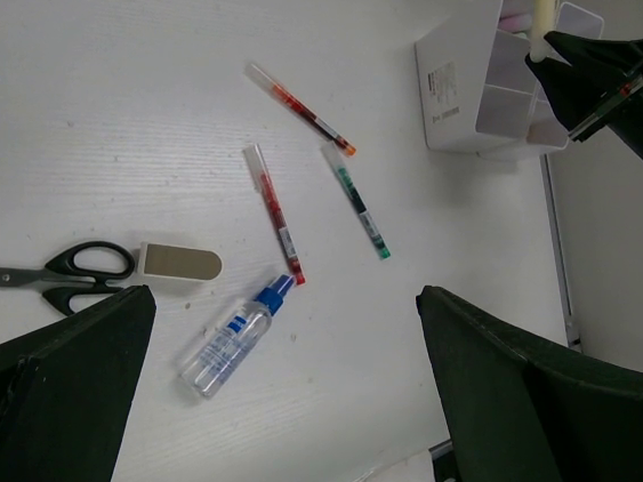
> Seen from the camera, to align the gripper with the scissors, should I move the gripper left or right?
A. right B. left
B.
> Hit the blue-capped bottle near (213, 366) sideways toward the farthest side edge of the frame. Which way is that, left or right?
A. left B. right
B.
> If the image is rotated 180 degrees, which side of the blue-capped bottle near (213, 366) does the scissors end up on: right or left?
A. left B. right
B.
